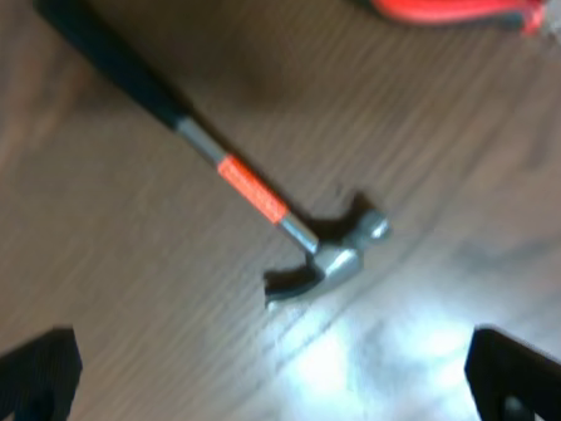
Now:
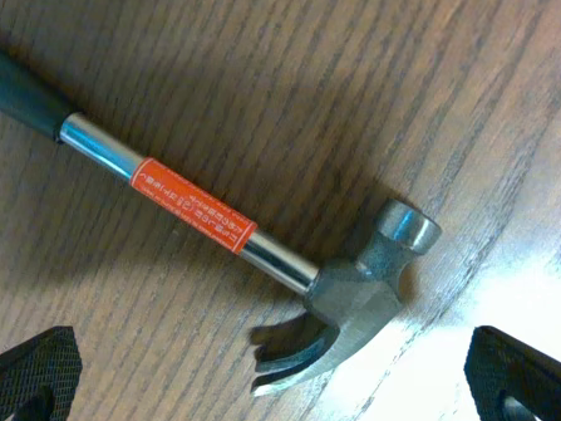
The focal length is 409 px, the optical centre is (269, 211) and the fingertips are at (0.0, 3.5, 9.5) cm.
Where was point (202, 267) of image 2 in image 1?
[246, 226]
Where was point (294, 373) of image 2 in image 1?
[290, 299]
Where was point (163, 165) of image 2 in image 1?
[238, 159]
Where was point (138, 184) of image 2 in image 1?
[222, 170]
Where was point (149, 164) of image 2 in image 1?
[230, 158]
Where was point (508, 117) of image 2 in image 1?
[441, 173]
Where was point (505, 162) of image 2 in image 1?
[435, 197]
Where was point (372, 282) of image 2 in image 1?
[349, 253]
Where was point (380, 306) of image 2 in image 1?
[351, 267]
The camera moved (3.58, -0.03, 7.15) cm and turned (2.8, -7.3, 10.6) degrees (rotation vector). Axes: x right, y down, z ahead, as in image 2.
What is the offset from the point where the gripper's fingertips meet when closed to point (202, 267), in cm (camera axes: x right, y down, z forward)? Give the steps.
Match in image 1: (246, 226)
Lens distortion: small
Corrected for the turn = (246, 226) rotated by (-2.8, 7.3, -10.6) degrees = (303, 245)
Shift in x = 303 − 202 = 101 px
Pixels from centre = 303 − 269 = 34 px
Depth = (focal length × move right − pixels from centre × move ahead) ÷ shift = (409 × 3.58 − 34 × 7.15) ÷ 101 = (1464.22 − 243.1) ÷ 101 = 1221.12 ÷ 101 = 12.1 cm
Right of the camera = (x − centre x) × depth ÷ focal length = (202 − 269) × 12.1 ÷ 409 = -2.0 cm
Down from the camera = (y − centre y) × depth ÷ focal length = (267 − 211) × 12.1 ÷ 409 = 1.7 cm
Offset = (right, down, depth) − fingertips = (-2.0, 1.7, 12.1) − (0.0, 3.5, 9.5) = (-2.0, -1.8, 2.6) cm
Between the fingers? no
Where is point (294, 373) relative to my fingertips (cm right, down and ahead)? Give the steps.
Match in image 1: (290, 299)
Lens distortion: small
Corrected for the turn = (290, 299) rotated by (-2.8, 7.3, -10.6) degrees = (361, 311)
Shift in x = 361 − 294 = 67 px
Pixels from centre = 361 − 269 = 92 px
Depth = (focal length × move right − pixels from centre × move ahead) ÷ shift = (409 × 3.58 − 92 × 7.15) ÷ 67 = (1464.22 − 657.8) ÷ 67 = 806.42 ÷ 67 = 12.0 cm
Right of the camera = (x − centre x) × depth ÷ focal length = (294 − 269) × 12.0 ÷ 409 = 0.7 cm
Down from the camera = (y − centre y) × depth ÷ focal length = (373 − 211) × 12.0 ÷ 409 = 4.8 cm
Offset = (right, down, depth) − fingertips = (0.7, 4.8, 12.0) − (0.0, 3.5, 9.5) = (0.7, 1.3, 2.5) cm
Between the fingers? no
